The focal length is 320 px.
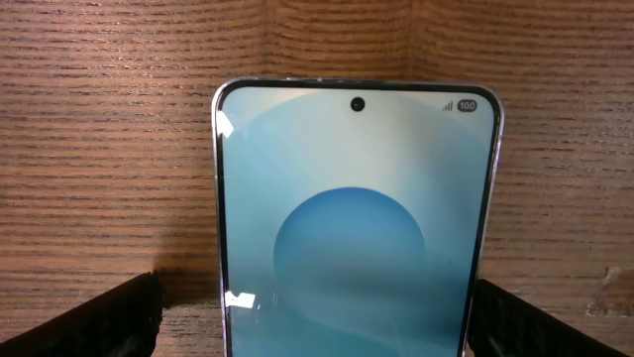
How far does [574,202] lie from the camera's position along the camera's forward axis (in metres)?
0.092

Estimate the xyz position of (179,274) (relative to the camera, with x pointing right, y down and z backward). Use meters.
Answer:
(-0.042, 0.029, -0.097)

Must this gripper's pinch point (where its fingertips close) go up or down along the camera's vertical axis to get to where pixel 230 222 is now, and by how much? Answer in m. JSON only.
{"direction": "up", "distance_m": 0.022}

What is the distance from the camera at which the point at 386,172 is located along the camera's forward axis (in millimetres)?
84

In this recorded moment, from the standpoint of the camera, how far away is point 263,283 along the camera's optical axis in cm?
9.2

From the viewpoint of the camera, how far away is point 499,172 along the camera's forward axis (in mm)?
90

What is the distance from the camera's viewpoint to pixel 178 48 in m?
0.082

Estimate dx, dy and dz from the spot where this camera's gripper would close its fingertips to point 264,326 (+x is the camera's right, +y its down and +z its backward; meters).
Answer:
(-0.015, 0.010, 0.000)

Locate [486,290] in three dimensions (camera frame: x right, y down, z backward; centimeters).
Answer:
(4.7, 3.0, -8.8)

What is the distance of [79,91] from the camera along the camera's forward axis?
8.5 cm

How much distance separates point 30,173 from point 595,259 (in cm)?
16.7

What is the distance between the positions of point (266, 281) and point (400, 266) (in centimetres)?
3.8

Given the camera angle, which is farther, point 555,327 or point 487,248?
point 487,248

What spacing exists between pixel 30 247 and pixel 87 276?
18 millimetres

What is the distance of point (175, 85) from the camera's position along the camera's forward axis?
0.277 feet

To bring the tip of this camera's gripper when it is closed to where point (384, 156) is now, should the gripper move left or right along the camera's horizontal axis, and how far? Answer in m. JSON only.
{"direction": "right", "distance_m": 0.018}

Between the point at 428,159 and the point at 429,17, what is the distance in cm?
3.6

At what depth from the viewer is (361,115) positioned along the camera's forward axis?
0.081 meters

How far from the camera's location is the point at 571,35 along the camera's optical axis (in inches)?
3.20

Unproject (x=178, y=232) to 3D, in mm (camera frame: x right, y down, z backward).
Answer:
(-41, 16, -94)

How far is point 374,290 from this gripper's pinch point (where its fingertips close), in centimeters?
1.8

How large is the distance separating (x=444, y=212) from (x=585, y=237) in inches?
1.82

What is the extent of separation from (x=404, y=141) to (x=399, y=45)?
0.97 inches

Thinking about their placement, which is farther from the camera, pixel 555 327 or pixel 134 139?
pixel 134 139
